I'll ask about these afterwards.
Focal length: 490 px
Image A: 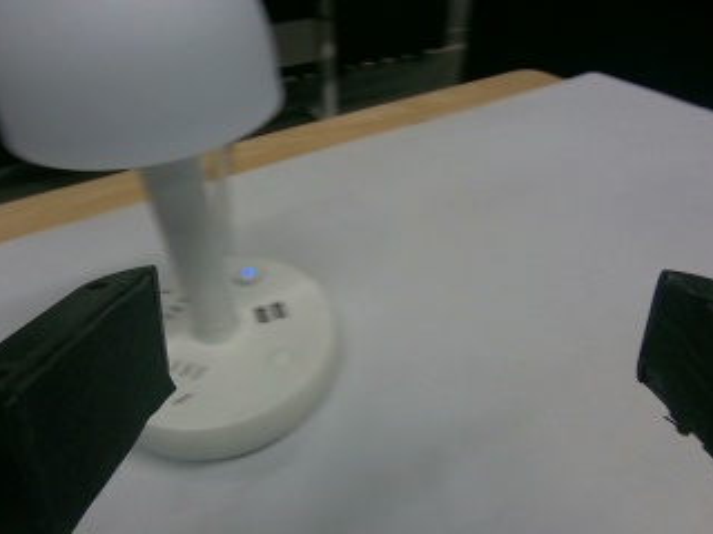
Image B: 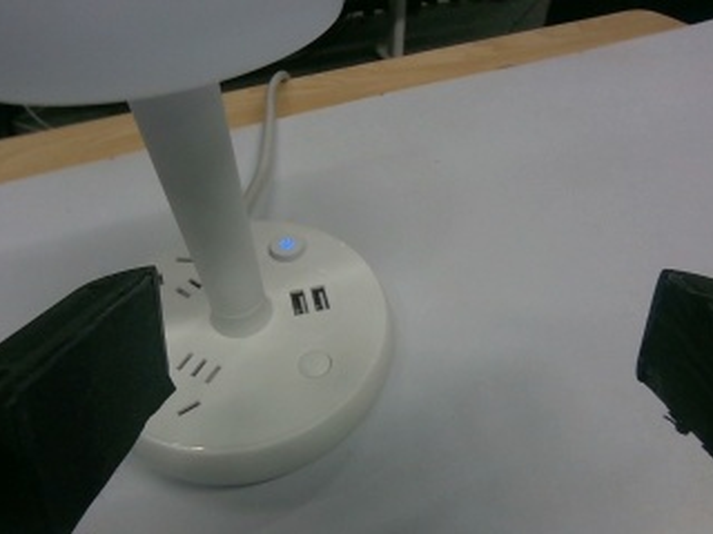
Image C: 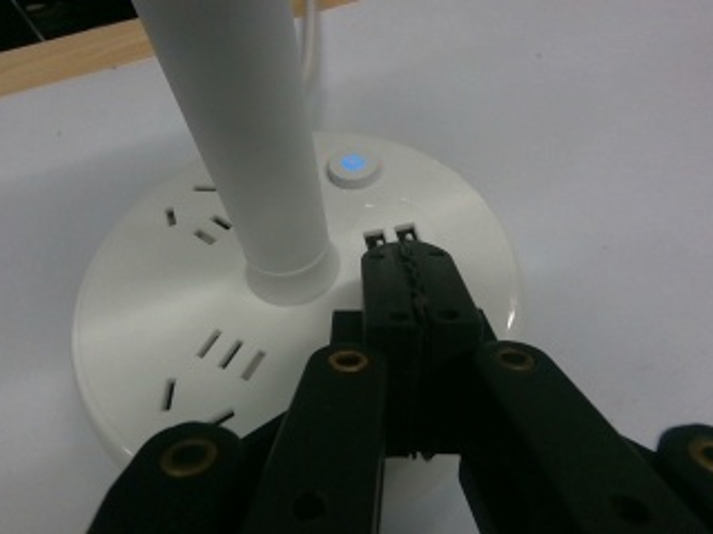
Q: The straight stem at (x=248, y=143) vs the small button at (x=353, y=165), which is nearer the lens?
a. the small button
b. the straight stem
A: b
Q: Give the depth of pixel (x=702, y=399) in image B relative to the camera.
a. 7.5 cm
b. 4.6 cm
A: a
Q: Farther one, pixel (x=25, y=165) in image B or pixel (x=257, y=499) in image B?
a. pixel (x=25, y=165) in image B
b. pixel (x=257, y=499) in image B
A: a
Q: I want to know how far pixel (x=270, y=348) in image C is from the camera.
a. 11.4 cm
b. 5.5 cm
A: a
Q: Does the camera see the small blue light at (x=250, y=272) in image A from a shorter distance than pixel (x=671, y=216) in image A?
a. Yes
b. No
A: a
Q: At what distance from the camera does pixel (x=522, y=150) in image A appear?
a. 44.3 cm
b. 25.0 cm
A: a
